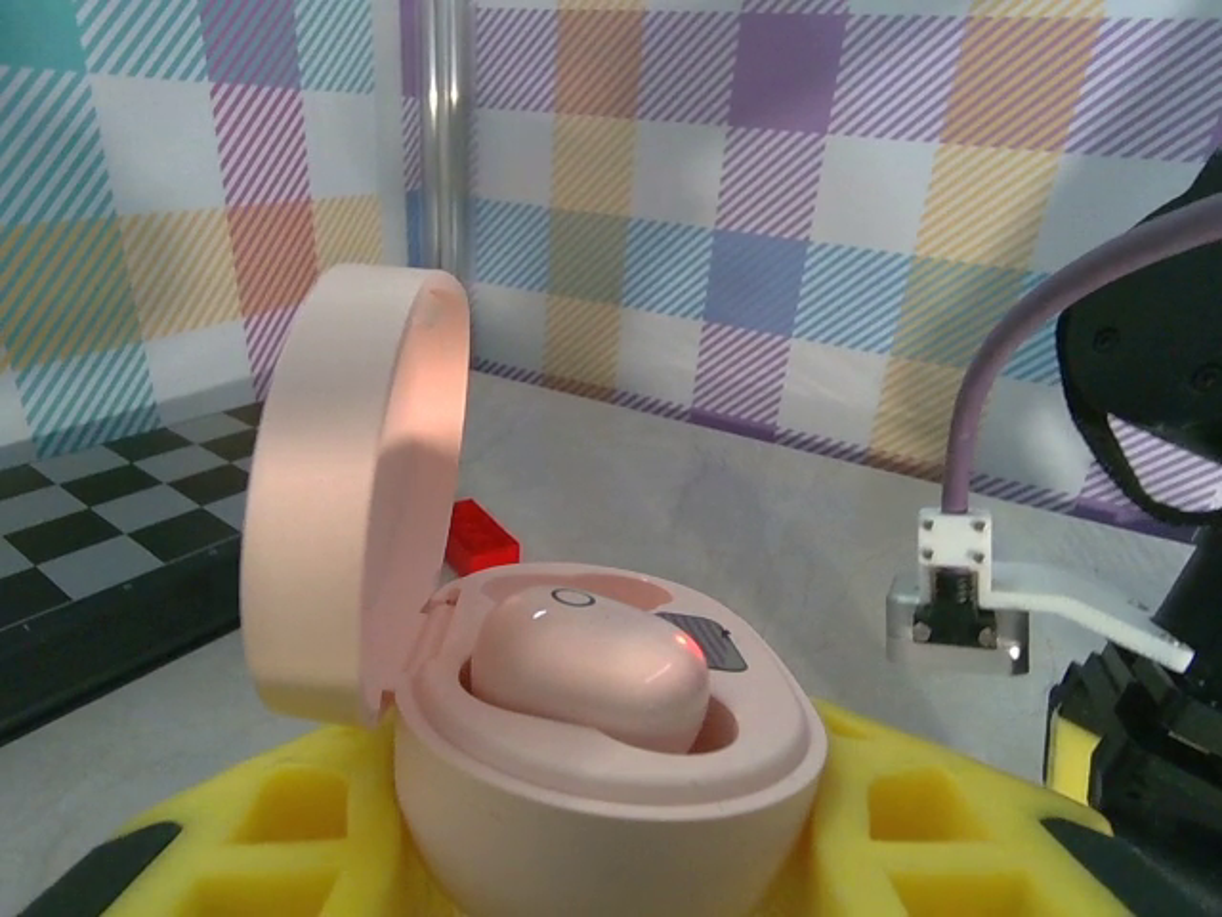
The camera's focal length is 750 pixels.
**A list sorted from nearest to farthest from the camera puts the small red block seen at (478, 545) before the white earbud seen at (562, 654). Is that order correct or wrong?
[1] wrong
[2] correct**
1

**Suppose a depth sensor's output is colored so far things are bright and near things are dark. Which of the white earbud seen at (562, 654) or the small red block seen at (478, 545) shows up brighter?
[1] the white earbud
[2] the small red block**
2

